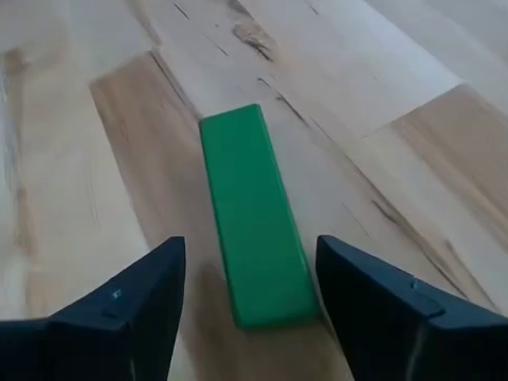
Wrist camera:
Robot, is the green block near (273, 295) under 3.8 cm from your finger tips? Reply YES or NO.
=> YES
